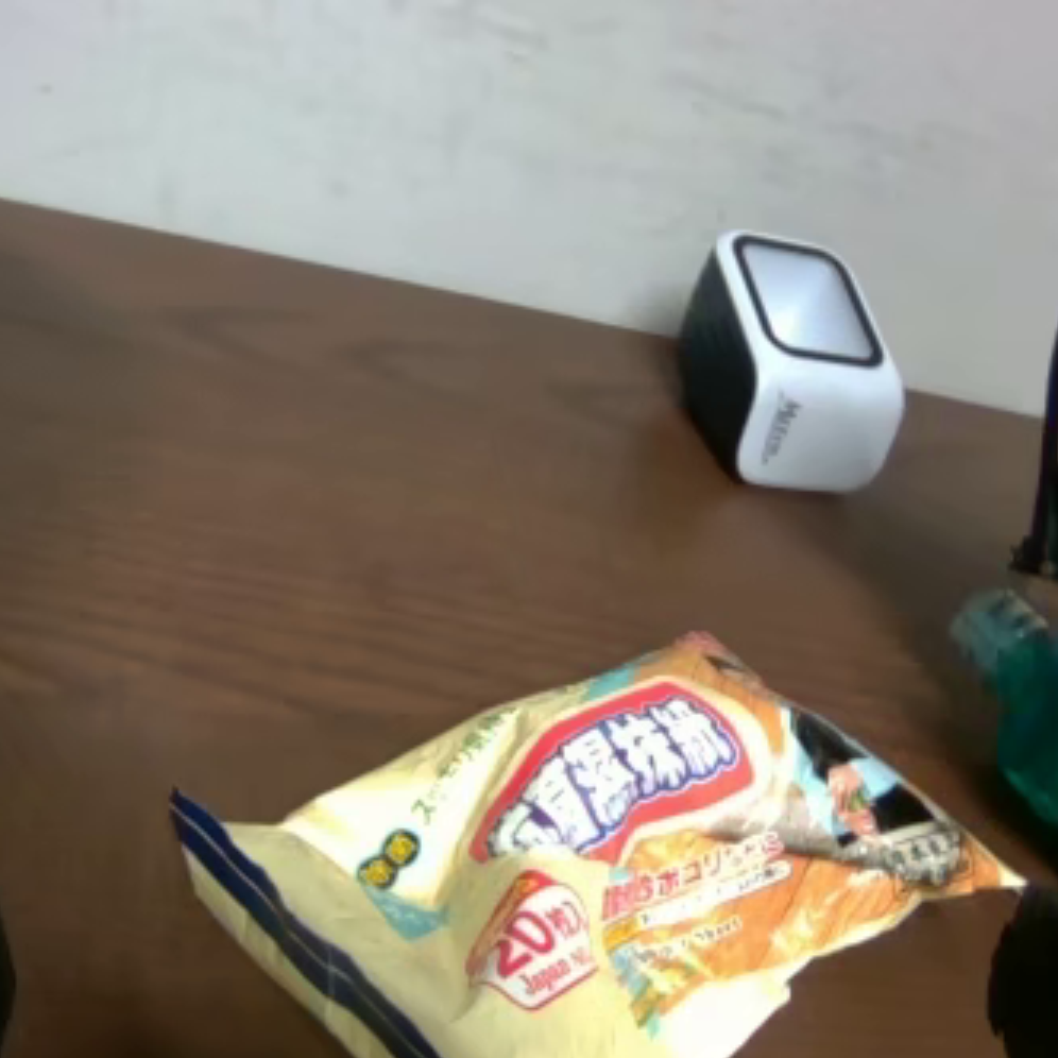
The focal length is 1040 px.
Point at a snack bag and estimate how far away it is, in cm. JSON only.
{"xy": [540, 909], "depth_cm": 23.7}
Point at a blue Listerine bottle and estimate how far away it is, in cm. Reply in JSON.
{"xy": [1037, 664], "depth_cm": 37.2}
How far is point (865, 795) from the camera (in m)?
0.283
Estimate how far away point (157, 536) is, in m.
0.367
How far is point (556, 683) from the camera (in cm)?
36.6
